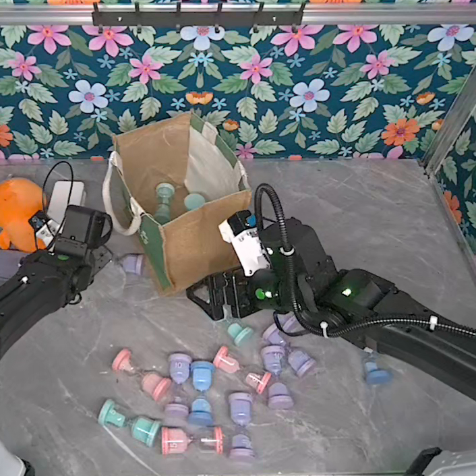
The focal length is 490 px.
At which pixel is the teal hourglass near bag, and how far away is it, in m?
(164, 190), 1.123 m
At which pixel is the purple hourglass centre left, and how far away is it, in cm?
(179, 363), 87.1 cm
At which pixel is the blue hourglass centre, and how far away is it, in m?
(201, 371), 0.877 m
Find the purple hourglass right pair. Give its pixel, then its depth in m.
(300, 363), 0.877 m
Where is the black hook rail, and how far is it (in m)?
(279, 18), 0.935 m
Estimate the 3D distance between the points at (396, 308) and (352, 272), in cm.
7.8
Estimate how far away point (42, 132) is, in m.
1.198
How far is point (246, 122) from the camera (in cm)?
118.0
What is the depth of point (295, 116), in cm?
116.4
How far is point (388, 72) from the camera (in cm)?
107.3
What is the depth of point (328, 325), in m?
0.575
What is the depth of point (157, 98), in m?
1.126
